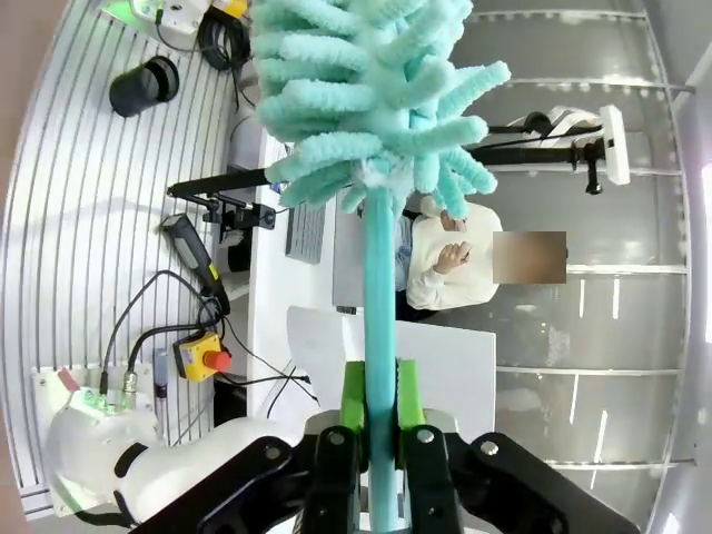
(1) How far back from the lens is the surface at column 308, row 101, in cm?
Solution: Close to 10.7 cm.
(2) Distance to the surface at column 151, row 467 exceeds distance to the surface at column 426, row 502 by how much, in cm?
Solution: By about 30.3 cm.
(3) Could you estimate how far the surface at column 234, row 96 is from the camera, in cm?
Solution: It's roughly 83.5 cm from the lens.
(4) The surface at column 50, row 180 from the surface at column 234, row 96, distance, in cm?
Solution: ~49.0 cm
(5) distance camera the surface at column 330, row 462
In cm, please.
Solution: I'd estimate 9.3 cm.
(6) So how far is the surface at column 426, row 502 from the surface at column 308, row 101, in cm?
Solution: It's about 10.7 cm.
(7) Depth to the surface at column 102, row 435, please. In cm, please.
Solution: Estimated at 43.3 cm.
(8) Based on this photo, what's the distance between the surface at column 330, row 462 and the surface at column 151, row 467, in cm?
Solution: Around 40.3 cm.
